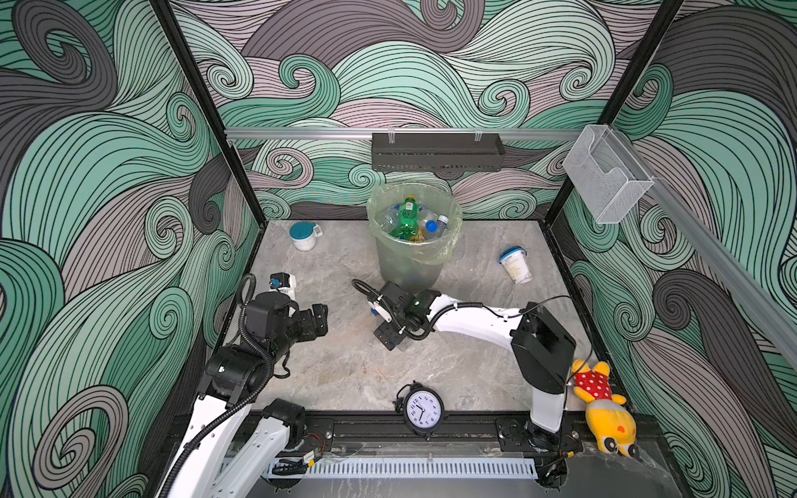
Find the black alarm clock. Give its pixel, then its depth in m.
(421, 408), 0.766 m
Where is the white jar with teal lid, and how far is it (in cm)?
(304, 234), 108.4 cm
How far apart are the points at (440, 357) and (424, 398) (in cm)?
13.0
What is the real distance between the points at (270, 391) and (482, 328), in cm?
62.2
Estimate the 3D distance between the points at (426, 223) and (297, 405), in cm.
56.4
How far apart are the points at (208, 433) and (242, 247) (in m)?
0.82
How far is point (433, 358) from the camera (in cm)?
87.7
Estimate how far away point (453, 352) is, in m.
0.89
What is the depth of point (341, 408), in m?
0.80
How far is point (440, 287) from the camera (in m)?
1.04
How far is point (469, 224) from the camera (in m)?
1.23
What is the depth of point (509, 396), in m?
0.81
